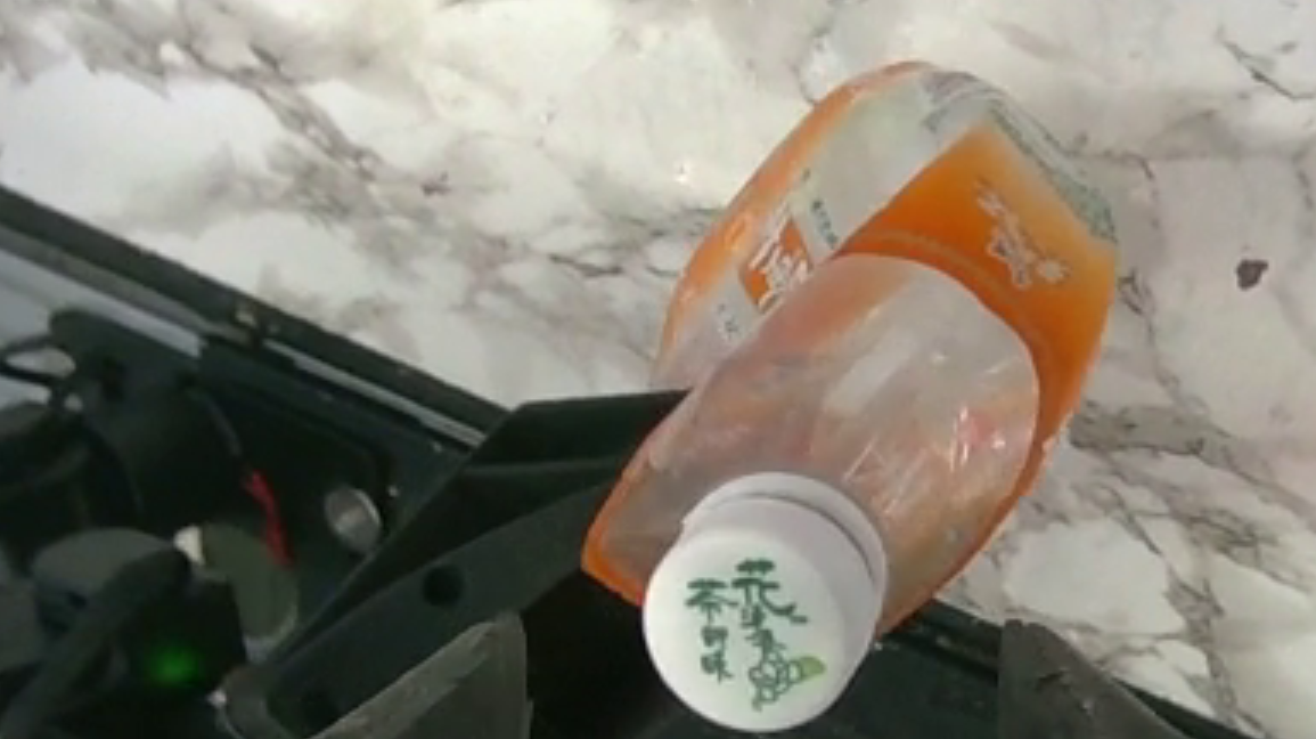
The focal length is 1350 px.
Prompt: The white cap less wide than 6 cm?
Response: Yep

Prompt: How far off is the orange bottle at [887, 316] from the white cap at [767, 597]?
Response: About 5.7 cm

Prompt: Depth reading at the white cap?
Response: About 17.3 cm

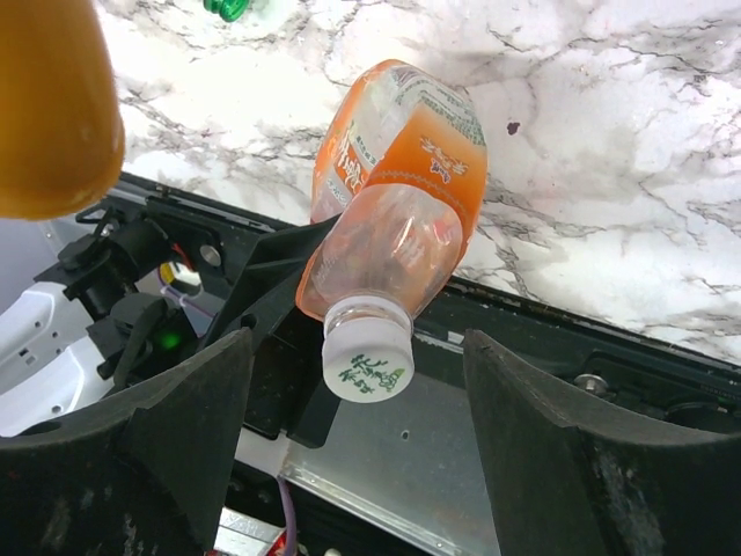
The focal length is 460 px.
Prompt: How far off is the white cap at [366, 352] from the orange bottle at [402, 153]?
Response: About 7.6 cm

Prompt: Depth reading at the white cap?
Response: About 13.9 cm

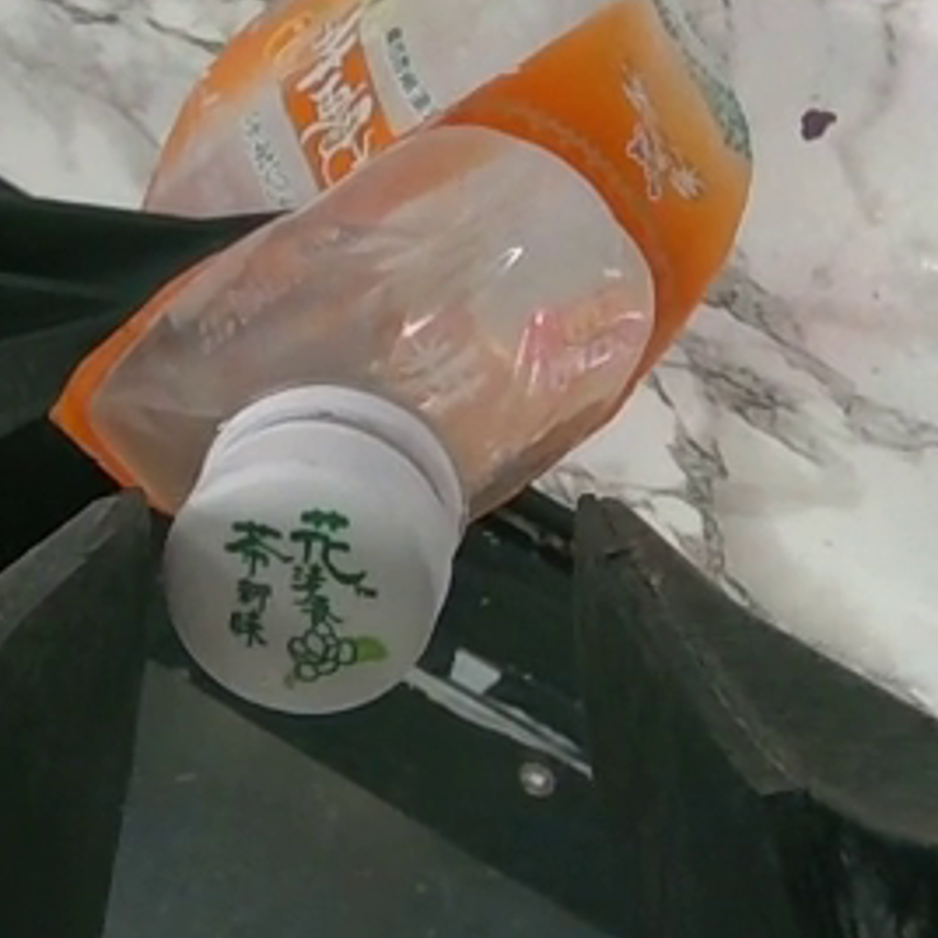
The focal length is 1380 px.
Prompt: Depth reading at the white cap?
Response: About 14.0 cm

